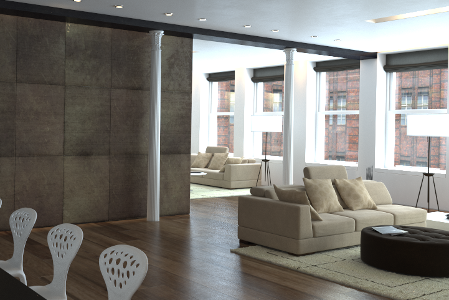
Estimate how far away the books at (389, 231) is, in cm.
591.4
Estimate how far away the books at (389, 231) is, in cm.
591.4
